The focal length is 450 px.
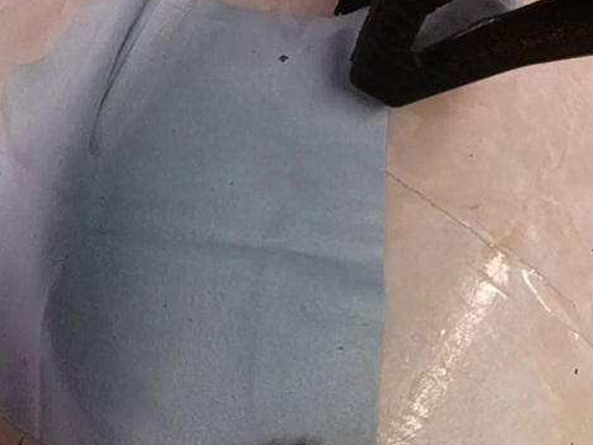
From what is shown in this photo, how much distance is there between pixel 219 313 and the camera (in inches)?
3.99

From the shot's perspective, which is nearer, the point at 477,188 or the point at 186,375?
the point at 186,375

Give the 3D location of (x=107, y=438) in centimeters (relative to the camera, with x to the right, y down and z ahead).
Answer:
(-4.5, 5.0, 9.1)

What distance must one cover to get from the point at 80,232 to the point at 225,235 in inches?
1.46

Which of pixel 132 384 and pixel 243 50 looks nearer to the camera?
pixel 132 384

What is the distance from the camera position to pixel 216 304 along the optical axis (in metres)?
0.102

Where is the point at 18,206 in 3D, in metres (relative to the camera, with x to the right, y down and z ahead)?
(-0.074, -0.005, 0.104)

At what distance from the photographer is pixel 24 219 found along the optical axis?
0.337ft

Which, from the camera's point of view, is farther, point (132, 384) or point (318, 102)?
point (318, 102)

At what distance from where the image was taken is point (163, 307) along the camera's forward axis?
10.0 cm

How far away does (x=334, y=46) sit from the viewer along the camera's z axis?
4.93 inches

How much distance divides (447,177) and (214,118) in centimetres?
6.4

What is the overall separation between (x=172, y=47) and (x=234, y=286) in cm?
7.1

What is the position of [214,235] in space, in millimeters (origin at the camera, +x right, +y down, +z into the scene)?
(-20, 3, 106)

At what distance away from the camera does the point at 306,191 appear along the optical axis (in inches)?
4.38

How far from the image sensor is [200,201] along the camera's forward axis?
10.8 cm

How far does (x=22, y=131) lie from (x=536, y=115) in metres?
0.154

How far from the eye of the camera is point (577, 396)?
0.103 metres

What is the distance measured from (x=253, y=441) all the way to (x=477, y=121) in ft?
0.347

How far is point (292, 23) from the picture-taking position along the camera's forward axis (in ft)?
0.416

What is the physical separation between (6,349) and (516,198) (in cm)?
14.2
